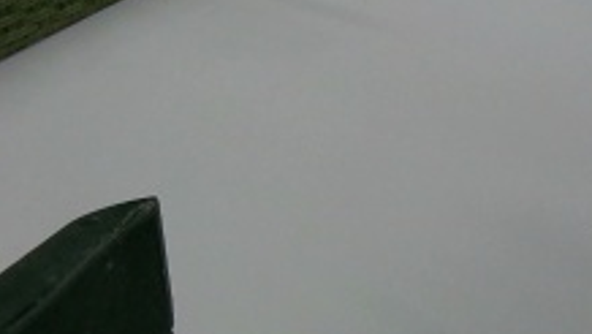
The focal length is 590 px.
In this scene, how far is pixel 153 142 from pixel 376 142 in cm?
13.0

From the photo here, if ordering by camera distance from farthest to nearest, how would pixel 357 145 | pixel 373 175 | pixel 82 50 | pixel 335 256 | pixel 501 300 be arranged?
1. pixel 82 50
2. pixel 357 145
3. pixel 373 175
4. pixel 335 256
5. pixel 501 300

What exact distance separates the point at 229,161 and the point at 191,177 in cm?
2.2

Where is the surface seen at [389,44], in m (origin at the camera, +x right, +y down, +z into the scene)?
(0.063, -0.082, 0.391)

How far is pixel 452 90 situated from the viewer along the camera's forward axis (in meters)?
0.342

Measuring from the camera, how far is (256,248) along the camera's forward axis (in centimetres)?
28.3

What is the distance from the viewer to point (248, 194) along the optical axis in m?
0.311

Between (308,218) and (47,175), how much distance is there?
0.157 metres

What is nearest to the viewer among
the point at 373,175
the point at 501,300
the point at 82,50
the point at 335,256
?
the point at 501,300

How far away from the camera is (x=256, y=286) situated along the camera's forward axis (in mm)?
266

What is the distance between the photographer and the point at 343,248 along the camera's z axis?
0.892 feet

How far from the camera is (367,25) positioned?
41.3 centimetres

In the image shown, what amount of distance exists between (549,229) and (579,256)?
0.063 feet

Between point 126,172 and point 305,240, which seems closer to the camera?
point 305,240

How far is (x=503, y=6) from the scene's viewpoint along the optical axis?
1.319 ft

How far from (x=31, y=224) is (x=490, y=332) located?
0.772ft

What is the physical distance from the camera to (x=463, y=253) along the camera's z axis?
0.836 ft

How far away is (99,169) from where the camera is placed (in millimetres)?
350

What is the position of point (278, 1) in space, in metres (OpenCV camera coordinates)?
(-0.011, -0.127, 0.463)

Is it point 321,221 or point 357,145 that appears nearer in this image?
point 321,221

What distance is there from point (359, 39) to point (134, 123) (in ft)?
0.506

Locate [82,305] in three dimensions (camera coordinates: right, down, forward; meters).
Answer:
(-0.025, 0.017, 0.076)

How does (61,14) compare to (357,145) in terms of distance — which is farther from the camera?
(61,14)
